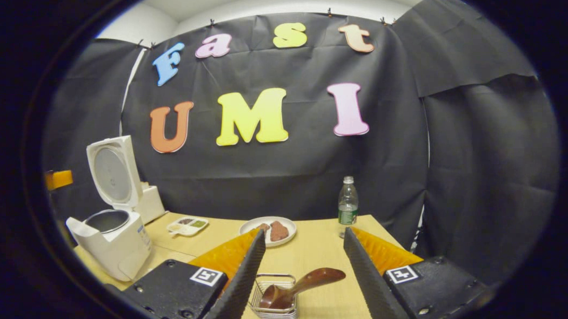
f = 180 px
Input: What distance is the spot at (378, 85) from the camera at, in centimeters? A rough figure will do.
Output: 65
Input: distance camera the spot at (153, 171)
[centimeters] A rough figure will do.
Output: 69
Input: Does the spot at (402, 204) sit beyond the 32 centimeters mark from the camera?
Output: yes
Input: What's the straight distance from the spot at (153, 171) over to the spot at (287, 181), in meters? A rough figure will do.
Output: 0.68
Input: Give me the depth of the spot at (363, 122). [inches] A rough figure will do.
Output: 26
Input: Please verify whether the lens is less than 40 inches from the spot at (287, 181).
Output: yes
